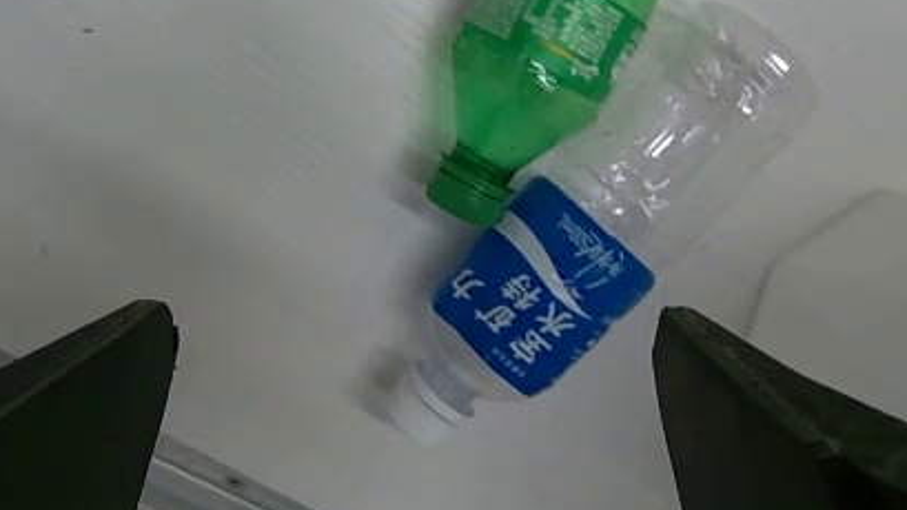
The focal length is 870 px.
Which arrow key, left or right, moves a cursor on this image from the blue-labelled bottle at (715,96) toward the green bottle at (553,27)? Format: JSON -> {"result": "left"}
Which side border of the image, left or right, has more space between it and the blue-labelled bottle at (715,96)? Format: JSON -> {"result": "left"}
